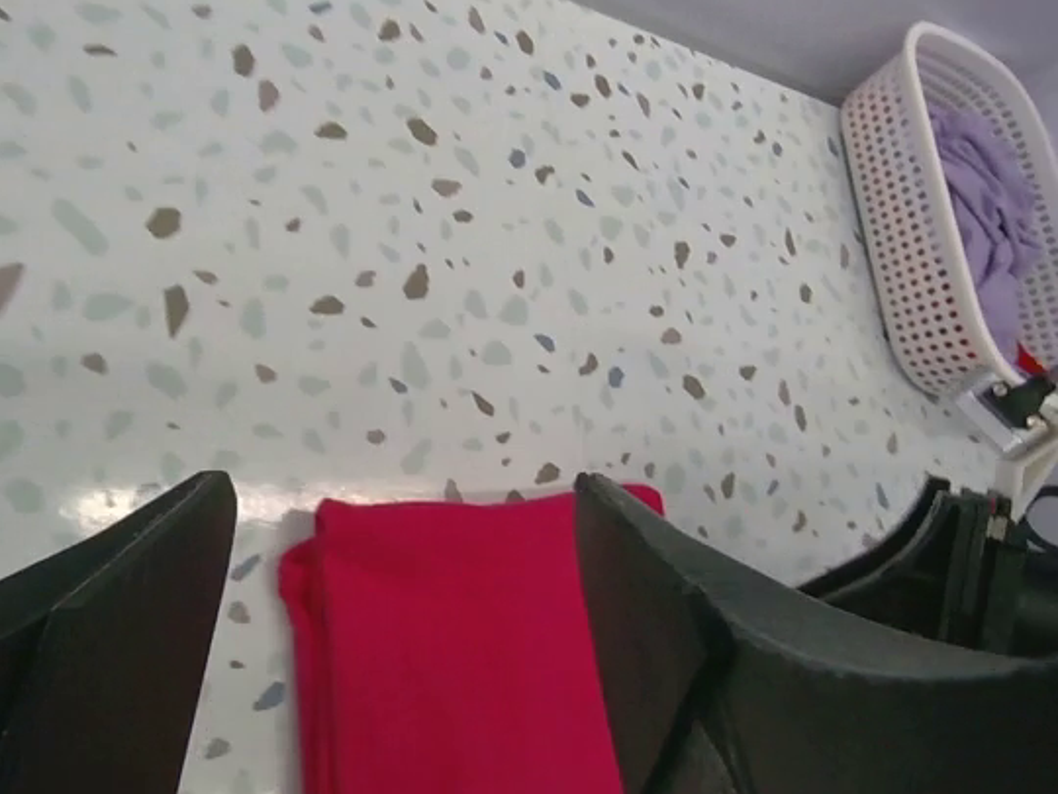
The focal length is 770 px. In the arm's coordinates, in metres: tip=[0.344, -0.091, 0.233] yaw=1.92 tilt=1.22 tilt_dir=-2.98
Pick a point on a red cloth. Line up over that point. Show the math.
Red cloth: at (451, 710)
Going straight down, the gripper lands at: (186, 567)
Offset right in the picture ≈ 0.121 m
Offset up in the picture ≈ -0.061 m
Picture right, in the arm's axes = (cos(yaw), sin(yaw)) = (cos(1.92), sin(1.92)) = (-0.342, 0.940)
Picture up, in the arm's axes = (-sin(yaw), cos(yaw)) = (-0.940, -0.342)
Move = offset right × picture right + offset up × picture up = 0.121 × (-0.342, 0.940) + (-0.061) × (-0.940, -0.342) = (0.016, 0.135) m
New position = tip + move = (0.344, -0.091) + (0.016, 0.135) = (0.360, 0.044) m
Distance to move = √(0.016² + 0.135²) = 0.136 m
Lined up already (within 0.02 m)? 0.136 ≥ 0.02, so no
